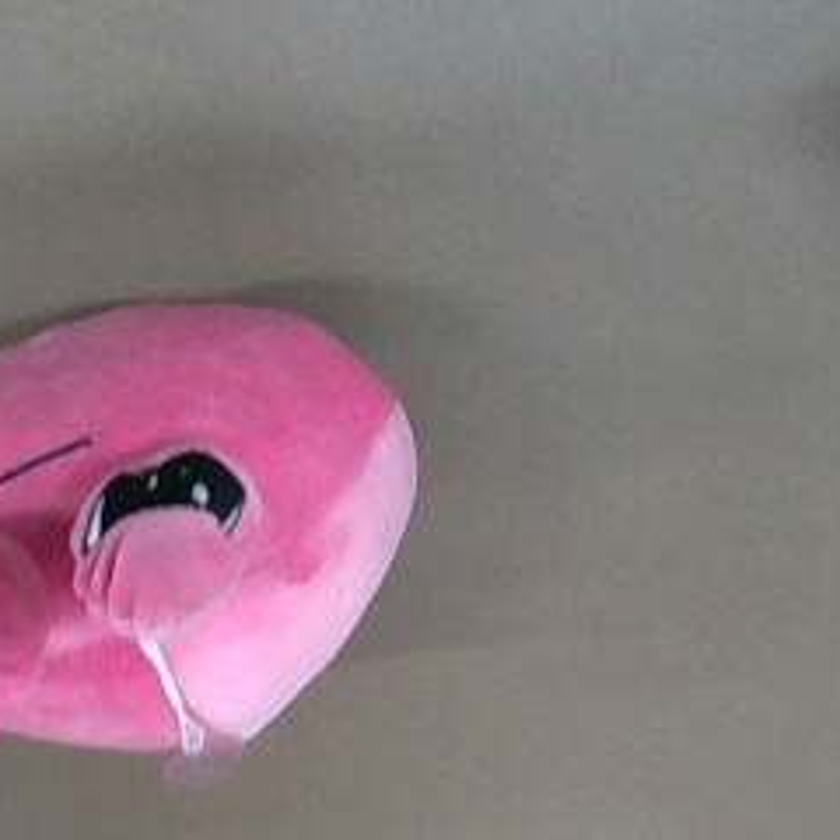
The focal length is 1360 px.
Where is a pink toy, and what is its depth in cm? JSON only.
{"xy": [131, 526], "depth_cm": 33.9}
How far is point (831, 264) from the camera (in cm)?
50.7
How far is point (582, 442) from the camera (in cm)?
52.8
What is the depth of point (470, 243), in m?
0.505
